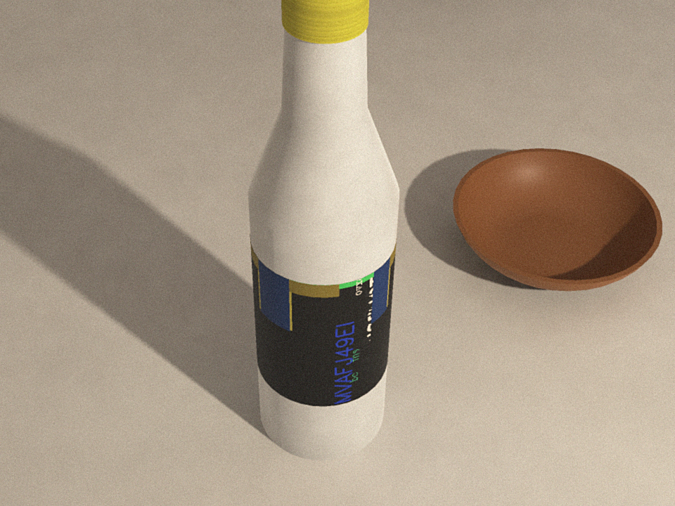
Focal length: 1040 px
Verify: the bottle at x=323, y=241 has smaller depth from the camera than the bowl at x=557, y=218. Return a boolean.
Answer:
True
what is distance of the spot at x=84, y=397 to the camera
(Unit: meters) Number only.
Answer:
0.508
Need depth of the spot at x=264, y=488 from the camera. (Unit: meters) Number only.
Answer:
0.471
Taking depth into account, what's the distance between the bowl at x=557, y=218 and the spot at x=264, y=488? (Unit: meters) Number only.
Answer:
0.245
Please tell me the depth of the spot at x=313, y=448 as seen from the camera. (Unit: meters) Number only.
Answer:
0.477
Say the depth of the spot at x=247, y=373. (Unit: meters) Number only.
Answer:
0.521
Which one is closer to the lens, the spot at x=267, y=127 or the spot at x=292, y=361, in this image?
Answer:
spot at x=292, y=361
How far does the spot at x=583, y=276 lie from the point of view of this shot? (Unit: meters) Number only.
Answer:
0.569
